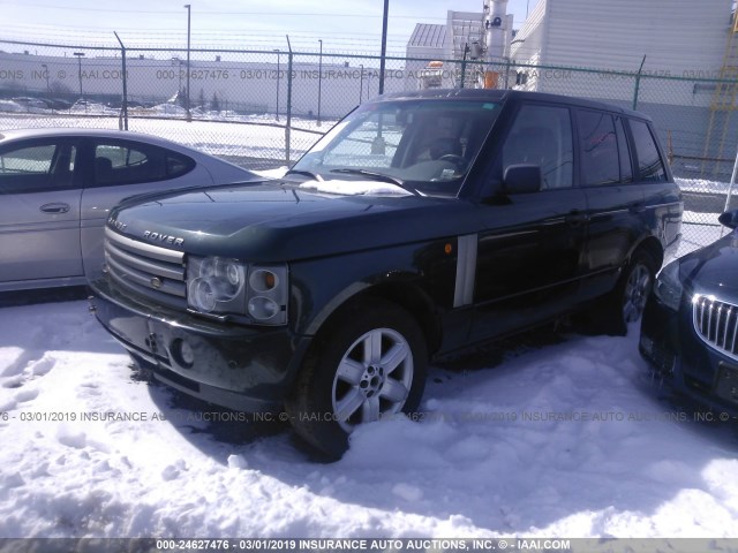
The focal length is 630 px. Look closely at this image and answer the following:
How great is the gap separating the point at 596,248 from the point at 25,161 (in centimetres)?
464

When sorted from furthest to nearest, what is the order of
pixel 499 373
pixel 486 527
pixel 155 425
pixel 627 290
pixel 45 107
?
1. pixel 45 107
2. pixel 627 290
3. pixel 499 373
4. pixel 155 425
5. pixel 486 527

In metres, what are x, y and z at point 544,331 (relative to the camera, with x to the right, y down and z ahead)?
(1.52, 0.47, 5.41)

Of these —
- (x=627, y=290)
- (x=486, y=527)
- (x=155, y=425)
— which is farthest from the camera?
(x=627, y=290)

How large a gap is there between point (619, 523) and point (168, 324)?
7.17 feet

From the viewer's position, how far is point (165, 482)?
2869 millimetres

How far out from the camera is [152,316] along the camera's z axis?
298cm

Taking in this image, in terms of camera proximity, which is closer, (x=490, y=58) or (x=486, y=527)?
(x=486, y=527)

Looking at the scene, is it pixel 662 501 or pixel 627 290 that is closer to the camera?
pixel 662 501

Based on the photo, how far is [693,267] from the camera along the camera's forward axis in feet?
13.3

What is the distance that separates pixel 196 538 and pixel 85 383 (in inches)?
66.1

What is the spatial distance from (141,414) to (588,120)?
3.68 m

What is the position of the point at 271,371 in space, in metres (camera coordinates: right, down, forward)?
(-0.43, 0.42, 2.77)

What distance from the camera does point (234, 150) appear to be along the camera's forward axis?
17453 mm

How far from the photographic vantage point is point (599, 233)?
4.60 m

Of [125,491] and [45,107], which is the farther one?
[45,107]

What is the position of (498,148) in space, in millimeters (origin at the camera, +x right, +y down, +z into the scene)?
(782, -775, 3777)

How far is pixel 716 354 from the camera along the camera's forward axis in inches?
137

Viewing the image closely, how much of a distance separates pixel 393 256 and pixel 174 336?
1.12 m

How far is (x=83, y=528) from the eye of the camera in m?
2.60

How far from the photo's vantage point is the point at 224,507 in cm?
269

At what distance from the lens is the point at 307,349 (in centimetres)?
288

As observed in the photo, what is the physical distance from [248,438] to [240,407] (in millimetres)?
566
